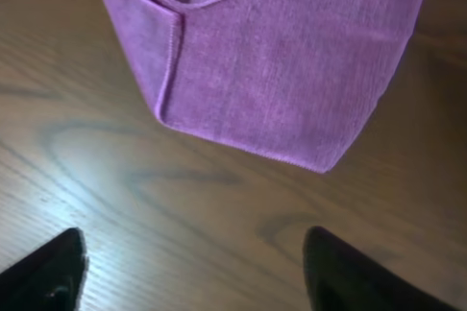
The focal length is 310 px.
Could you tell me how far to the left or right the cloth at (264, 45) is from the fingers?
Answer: I'd say 6.9 centimeters right.
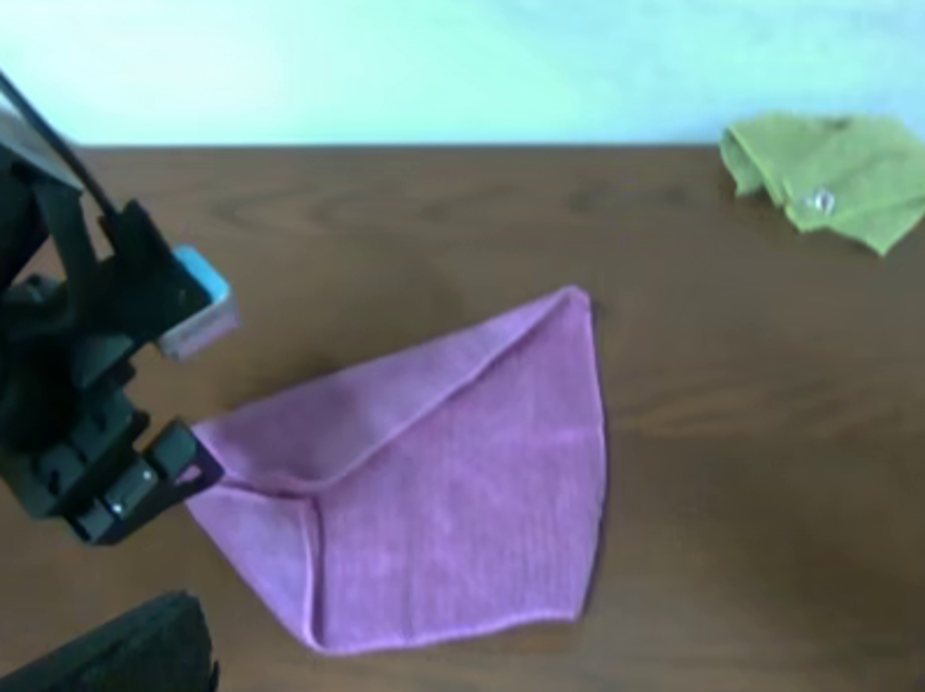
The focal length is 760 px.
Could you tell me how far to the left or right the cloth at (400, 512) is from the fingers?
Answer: I'd say 11.2 centimeters left.
